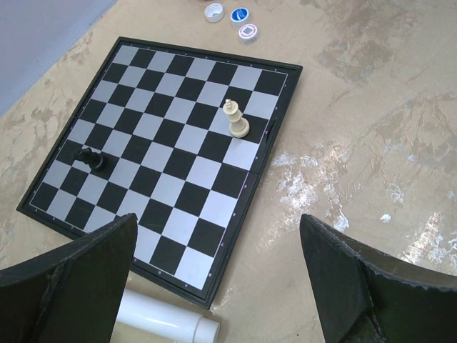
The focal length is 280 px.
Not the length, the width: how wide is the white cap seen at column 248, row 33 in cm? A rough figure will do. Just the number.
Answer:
3
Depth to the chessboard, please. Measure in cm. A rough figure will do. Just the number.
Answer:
35
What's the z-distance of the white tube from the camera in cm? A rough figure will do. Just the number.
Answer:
29
